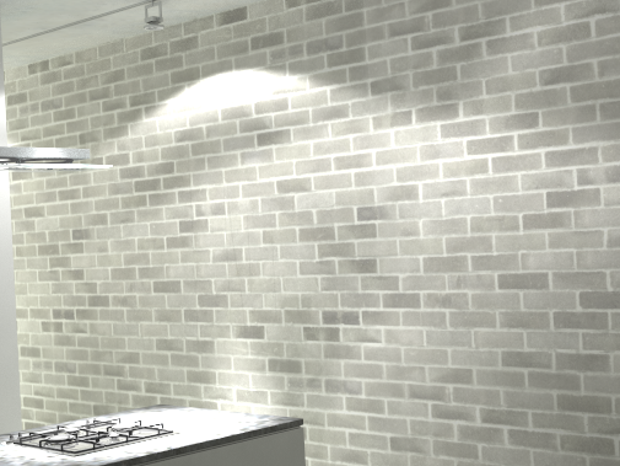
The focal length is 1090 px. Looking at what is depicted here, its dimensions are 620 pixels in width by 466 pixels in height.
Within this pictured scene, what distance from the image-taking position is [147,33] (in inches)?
257

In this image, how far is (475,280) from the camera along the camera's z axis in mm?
5016

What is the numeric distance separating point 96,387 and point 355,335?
2234mm

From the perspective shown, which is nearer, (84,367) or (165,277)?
(165,277)

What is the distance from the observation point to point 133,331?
6.71m

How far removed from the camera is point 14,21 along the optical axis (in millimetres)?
6031

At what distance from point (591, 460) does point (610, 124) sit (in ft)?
4.65

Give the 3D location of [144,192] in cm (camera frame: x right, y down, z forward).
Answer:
(-101, -25, 660)

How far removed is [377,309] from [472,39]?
1.39 metres

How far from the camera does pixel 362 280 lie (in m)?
5.47

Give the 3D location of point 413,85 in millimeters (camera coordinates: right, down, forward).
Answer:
(492, -704, 5215)

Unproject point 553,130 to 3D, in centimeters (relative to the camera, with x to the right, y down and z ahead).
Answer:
(105, -44, 472)

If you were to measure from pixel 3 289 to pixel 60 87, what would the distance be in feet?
6.62

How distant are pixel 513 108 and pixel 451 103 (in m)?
0.34

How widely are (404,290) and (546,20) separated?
1440 mm

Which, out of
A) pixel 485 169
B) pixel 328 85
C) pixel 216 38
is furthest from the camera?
pixel 216 38

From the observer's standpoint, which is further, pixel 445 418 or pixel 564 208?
pixel 445 418

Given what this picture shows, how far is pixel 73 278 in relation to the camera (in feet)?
23.4

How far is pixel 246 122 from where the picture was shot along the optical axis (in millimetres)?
5986

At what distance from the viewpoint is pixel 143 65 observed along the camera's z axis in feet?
21.5

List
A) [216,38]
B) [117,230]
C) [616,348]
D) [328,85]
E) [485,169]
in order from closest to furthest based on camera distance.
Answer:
[616,348], [485,169], [328,85], [216,38], [117,230]

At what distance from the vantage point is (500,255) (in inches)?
194

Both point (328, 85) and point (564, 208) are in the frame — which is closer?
point (564, 208)
